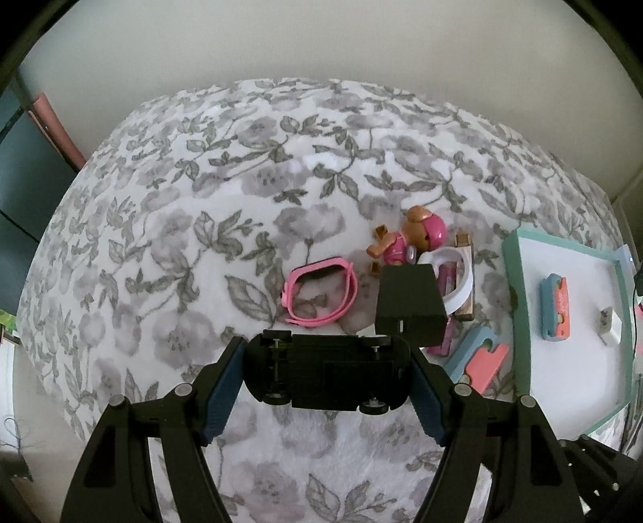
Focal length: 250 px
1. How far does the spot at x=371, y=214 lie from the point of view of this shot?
About 0.237 metres.
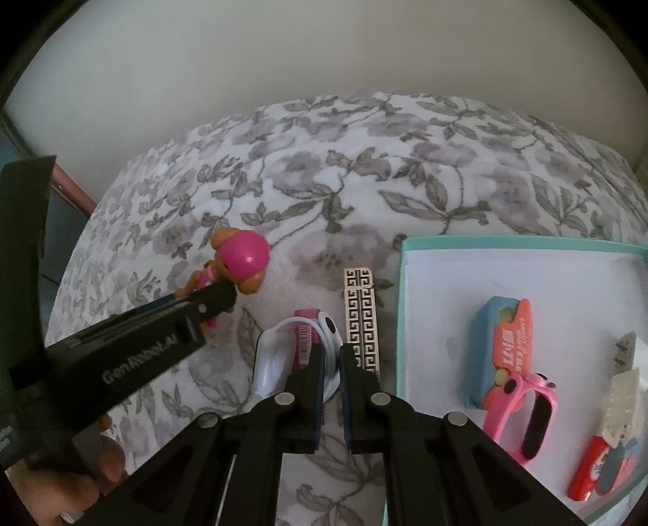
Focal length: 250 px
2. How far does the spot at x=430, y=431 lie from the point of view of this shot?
About 0.065 metres.
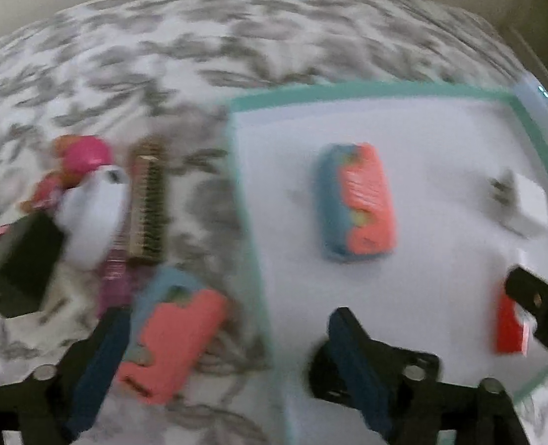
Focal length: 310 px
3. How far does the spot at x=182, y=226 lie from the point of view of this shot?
About 0.182 metres.
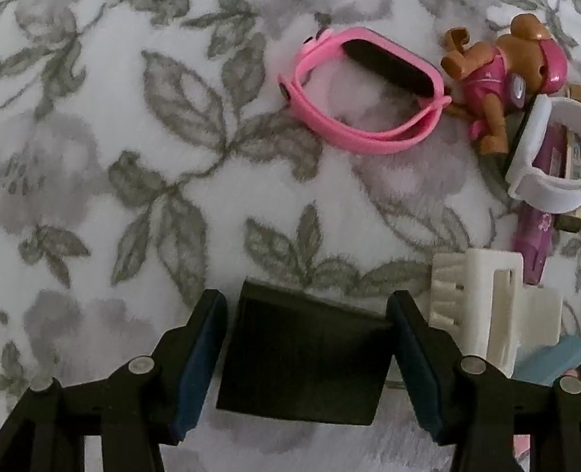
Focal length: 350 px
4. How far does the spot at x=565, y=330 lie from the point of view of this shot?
About 0.140 metres.
